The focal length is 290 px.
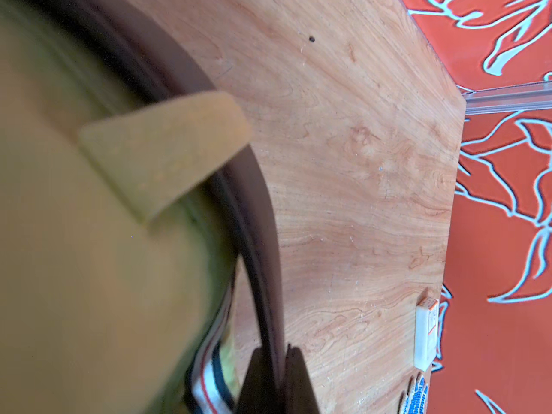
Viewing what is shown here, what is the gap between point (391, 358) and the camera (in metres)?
0.40

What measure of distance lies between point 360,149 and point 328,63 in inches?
3.37

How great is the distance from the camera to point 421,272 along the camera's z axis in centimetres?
45.7

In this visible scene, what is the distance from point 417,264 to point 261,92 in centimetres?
37.0

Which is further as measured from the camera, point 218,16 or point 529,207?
point 529,207

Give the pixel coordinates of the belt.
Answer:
[257,208]

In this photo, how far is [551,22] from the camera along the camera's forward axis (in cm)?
36.6

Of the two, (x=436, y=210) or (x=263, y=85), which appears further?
(x=436, y=210)

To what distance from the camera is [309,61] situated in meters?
0.22

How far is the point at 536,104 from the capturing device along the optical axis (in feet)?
1.69

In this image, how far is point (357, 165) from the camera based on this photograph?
0.29m

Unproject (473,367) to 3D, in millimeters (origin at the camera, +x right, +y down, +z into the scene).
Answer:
(377, 286, 564)

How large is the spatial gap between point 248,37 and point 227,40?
0.02 metres

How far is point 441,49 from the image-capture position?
0.45m

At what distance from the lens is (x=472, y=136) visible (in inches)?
23.42

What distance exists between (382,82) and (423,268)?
28.8 centimetres

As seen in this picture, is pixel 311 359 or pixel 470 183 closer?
pixel 311 359

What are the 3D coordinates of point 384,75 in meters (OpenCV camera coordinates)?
(0.118, -0.133, 0.310)
